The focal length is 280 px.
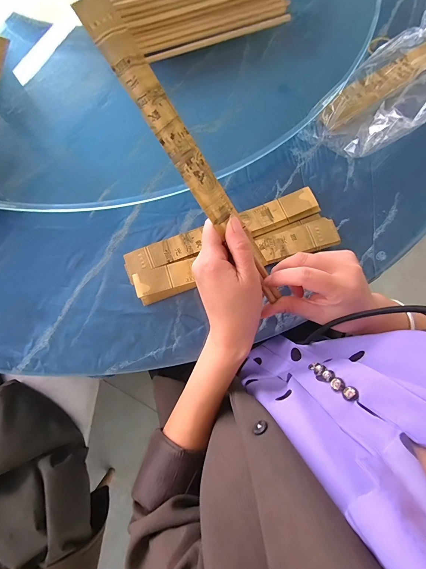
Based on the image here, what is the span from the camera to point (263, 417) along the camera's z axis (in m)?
0.234

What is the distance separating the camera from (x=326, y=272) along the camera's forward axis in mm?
259

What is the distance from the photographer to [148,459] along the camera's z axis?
0.306 meters

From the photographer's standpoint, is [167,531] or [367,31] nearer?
[167,531]

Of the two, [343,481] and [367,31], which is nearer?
[343,481]

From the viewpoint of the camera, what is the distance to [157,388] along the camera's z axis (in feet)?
1.847

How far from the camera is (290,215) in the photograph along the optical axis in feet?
1.252

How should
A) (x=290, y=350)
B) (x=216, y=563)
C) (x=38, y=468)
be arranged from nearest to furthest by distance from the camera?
(x=216, y=563)
(x=290, y=350)
(x=38, y=468)

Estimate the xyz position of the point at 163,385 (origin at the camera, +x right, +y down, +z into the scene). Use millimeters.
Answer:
(-98, 199, 566)

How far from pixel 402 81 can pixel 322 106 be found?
13.1cm

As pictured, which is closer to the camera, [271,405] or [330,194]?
[271,405]

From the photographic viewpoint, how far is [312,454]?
0.198 metres

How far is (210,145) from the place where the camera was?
0.411m

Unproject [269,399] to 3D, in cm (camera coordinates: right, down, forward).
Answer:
(5.1, 10.5, 26.7)

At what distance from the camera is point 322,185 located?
0.403 meters

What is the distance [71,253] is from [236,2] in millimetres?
434

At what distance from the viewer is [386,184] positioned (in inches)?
16.11

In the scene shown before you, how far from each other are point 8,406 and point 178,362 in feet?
1.343

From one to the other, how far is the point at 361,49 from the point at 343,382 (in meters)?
0.505

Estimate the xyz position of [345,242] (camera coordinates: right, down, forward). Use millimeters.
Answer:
(183, -59, 397)

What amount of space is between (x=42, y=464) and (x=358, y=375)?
0.562m

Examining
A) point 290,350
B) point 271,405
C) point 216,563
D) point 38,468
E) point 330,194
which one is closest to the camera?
point 216,563

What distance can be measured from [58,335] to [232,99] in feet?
1.383
